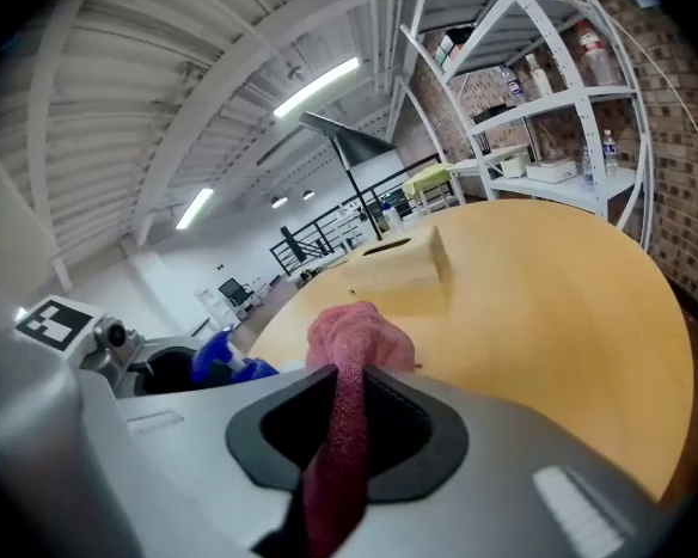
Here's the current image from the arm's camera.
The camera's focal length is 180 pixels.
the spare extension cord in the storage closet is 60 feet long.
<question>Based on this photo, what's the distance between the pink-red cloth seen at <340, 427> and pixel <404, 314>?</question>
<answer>0.25 m.</answer>
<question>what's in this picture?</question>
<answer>a gripper holding a pinkish-red cloth over a round wooden table, in a big room with white ceiling beams and metal shelves.</answer>
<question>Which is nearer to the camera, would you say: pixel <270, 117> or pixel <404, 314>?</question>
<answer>Pixel <404, 314>.</answer>
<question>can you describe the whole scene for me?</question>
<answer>a wrist or hand-held gripper is holding a reddish cloth by a round wooden table with a tan box that has a slot in the top. a blue spray nozzle sits at the left, and metal shelves with bottles stand against a brick wall on the right. behind that there's a black railing, a desk chair and a high white ceiling with bright strip lights.</answer>
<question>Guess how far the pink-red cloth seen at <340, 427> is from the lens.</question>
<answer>0.08 m.</answer>
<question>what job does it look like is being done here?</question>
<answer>wiping down the table, it seems</answer>
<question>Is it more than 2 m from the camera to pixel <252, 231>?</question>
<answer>Yes.</answer>
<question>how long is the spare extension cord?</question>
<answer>60 feet</answer>
